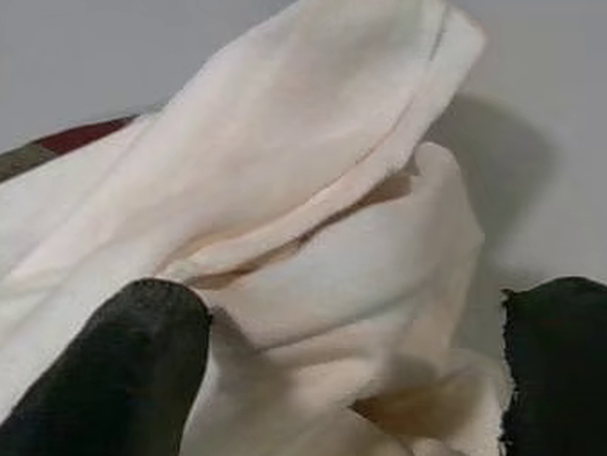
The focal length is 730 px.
Can you estimate how far point (x=187, y=121) is from the shirt at (x=316, y=142)?
A. 3 cm
B. 6 cm
Answer: A
Can you estimate how far point (x=439, y=27) is from point (x=566, y=117)?
A. 9 cm
B. 21 cm
Answer: A
Can you estimate how far point (x=349, y=106) is from point (x=126, y=404)?
A. 9 cm
B. 18 cm
Answer: A
